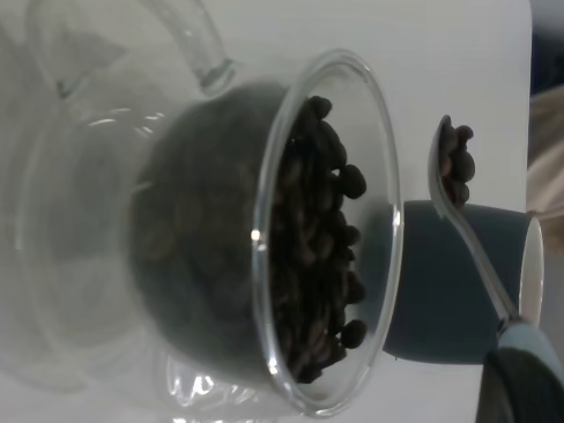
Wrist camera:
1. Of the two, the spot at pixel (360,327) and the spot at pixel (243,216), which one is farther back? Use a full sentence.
Comparing the spot at pixel (360,327) with the spot at pixel (243,216), the object at greater depth is the spot at pixel (360,327).
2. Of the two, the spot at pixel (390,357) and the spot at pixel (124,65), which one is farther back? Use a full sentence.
Comparing the spot at pixel (390,357) with the spot at pixel (124,65), the object at greater depth is the spot at pixel (390,357).
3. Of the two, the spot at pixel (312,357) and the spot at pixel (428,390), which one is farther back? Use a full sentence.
Comparing the spot at pixel (312,357) with the spot at pixel (428,390), the object at greater depth is the spot at pixel (428,390).
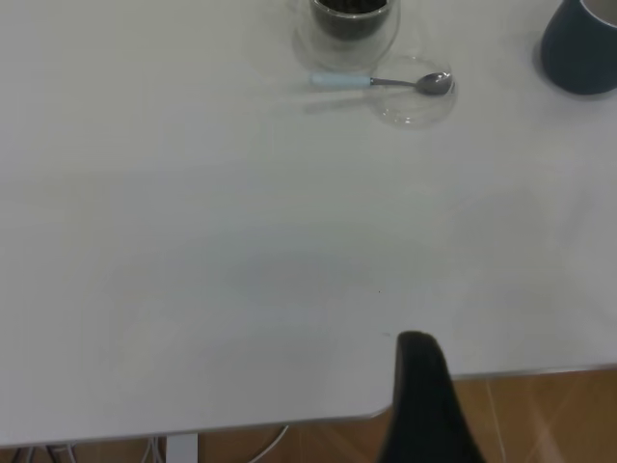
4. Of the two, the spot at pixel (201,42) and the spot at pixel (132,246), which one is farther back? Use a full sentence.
Comparing the spot at pixel (201,42) with the spot at pixel (132,246), the object at greater depth is the spot at pixel (201,42).
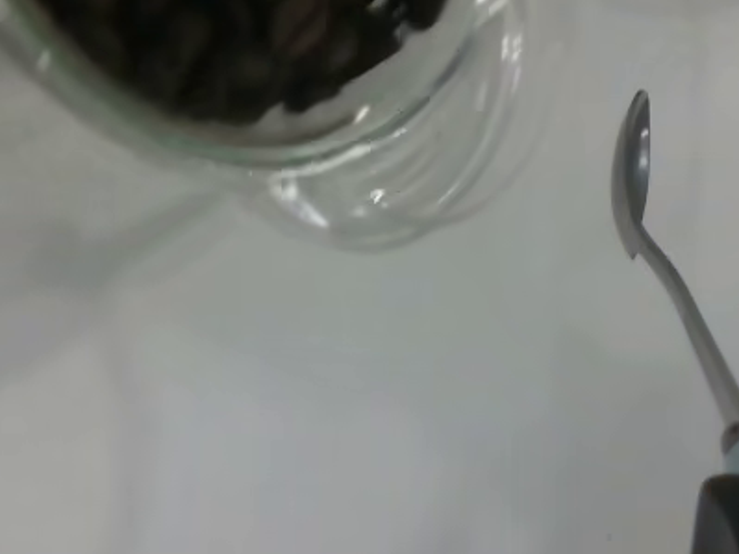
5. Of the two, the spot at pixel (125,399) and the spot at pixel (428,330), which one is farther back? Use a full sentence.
Comparing the spot at pixel (125,399) with the spot at pixel (428,330), the object at greater depth is the spot at pixel (428,330).
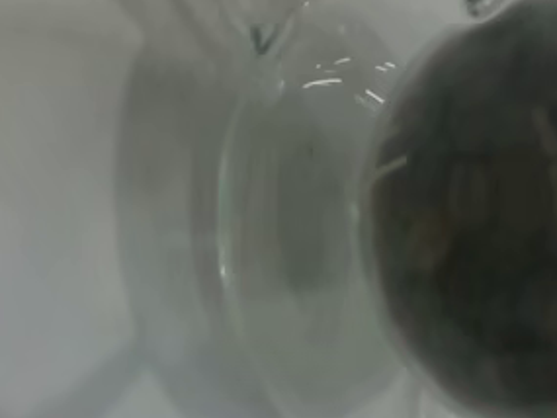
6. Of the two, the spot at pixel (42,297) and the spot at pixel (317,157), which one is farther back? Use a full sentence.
Comparing the spot at pixel (42,297) with the spot at pixel (317,157), the object at greater depth is the spot at pixel (317,157).
